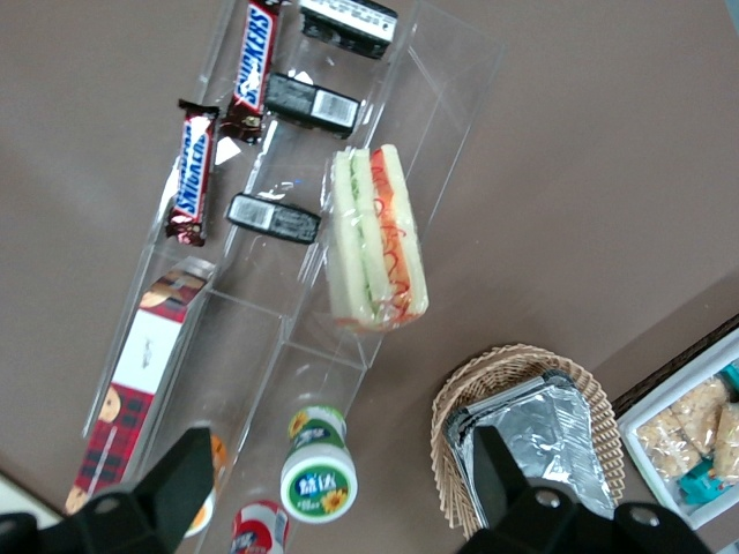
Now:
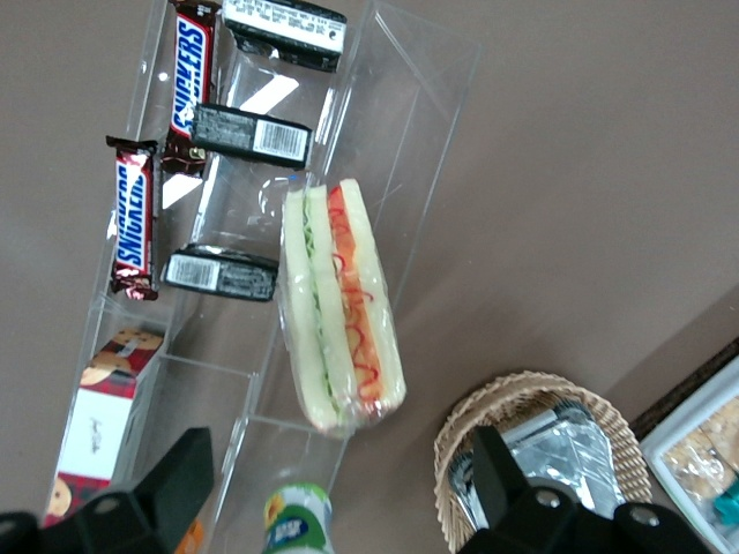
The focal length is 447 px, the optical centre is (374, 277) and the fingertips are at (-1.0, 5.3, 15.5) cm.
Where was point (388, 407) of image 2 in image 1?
[414, 314]
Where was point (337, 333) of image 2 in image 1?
[377, 255]
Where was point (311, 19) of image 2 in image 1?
[369, 12]
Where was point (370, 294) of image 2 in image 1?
[403, 231]
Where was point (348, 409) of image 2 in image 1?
[382, 312]
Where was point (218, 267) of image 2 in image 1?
[273, 210]
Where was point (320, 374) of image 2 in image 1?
[362, 284]
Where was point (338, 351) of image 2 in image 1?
[378, 268]
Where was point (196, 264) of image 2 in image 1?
[255, 206]
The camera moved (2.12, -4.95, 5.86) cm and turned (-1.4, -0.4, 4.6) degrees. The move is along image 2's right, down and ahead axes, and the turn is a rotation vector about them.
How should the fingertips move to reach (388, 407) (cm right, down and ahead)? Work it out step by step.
In image 1: (414, 314)
Lens distortion: small
With the camera's turn undone = (414, 314) rotated by (1.4, 0.4, -4.6) degrees = (419, 300)
Disparity in y = 300 - 407 = -107 px
Pixels from centre = 300 - 277 = 23 px
Depth = (focal length * move down - pixels from centre * move ahead) / disparity = (447 * (-4.95) - 23 * 5.86) / (-107) = (-2212.65 - 134.78) / (-107) = -2347.43 / (-107) = 21.9 cm
Right of the camera = (x - centre x) * depth / focal length = (388 - 374) * 21.9 / 447 = 0.7 cm
Down from the camera = (y - centre y) * depth / focal length = (407 - 277) * 21.9 / 447 = 6.4 cm
From the fingertips = (right, down, depth) - fingertips = (0.7, 6.4, 21.9) - (-1.0, 5.3, 15.5) = (1.7, 1.1, 6.4) cm
Between the fingers? no
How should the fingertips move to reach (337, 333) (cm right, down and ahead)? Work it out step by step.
In image 1: (377, 255)
Lens distortion: small
With the camera's turn undone = (377, 255) rotated by (1.4, 0.4, -4.6) degrees = (378, 244)
Disparity in y = 244 - 333 = -89 px
Pixels from centre = 244 - 277 = -33 px
Depth = (focal length * move down - pixels from centre * move ahead) / disparity = (447 * (-4.95) - (-33) * 5.86) / (-89) = (-2212.65 - (-193.38)) / (-89) = -2019.27 / (-89) = 22.7 cm
Right of the camera = (x - centre x) * depth / focal length = (337 - 374) * 22.7 / 447 = -1.9 cm
Down from the camera = (y - centre y) * depth / focal length = (333 - 277) * 22.7 / 447 = 2.8 cm
From the fingertips = (right, down, depth) - fingertips = (-1.9, 2.8, 22.7) - (-1.0, 5.3, 15.5) = (-0.9, -2.5, 7.2) cm
Between the fingers? no
